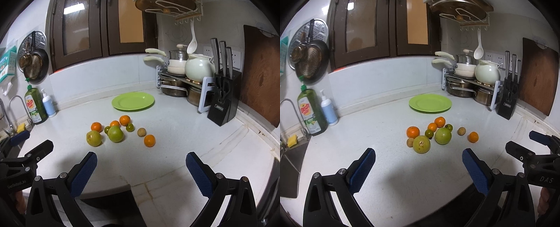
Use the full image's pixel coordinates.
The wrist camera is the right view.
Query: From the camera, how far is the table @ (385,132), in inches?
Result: 14.5in
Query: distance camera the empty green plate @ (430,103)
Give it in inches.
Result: 21.8in
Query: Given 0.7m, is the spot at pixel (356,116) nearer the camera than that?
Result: yes
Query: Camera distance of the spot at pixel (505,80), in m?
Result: 0.353m
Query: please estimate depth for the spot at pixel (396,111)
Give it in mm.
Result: 497mm
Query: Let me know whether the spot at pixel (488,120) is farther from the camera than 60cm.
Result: no
